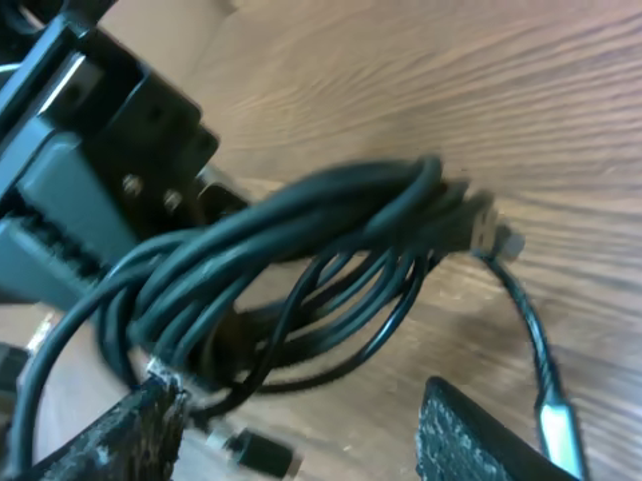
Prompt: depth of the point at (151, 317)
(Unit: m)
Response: 0.104

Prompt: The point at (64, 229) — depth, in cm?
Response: 11.6

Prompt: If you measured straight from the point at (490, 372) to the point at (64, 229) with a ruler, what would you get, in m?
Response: 0.181

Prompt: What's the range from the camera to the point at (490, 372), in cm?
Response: 20.0

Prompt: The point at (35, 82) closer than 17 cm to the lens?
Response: Yes.

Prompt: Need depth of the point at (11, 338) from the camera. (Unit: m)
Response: 0.758

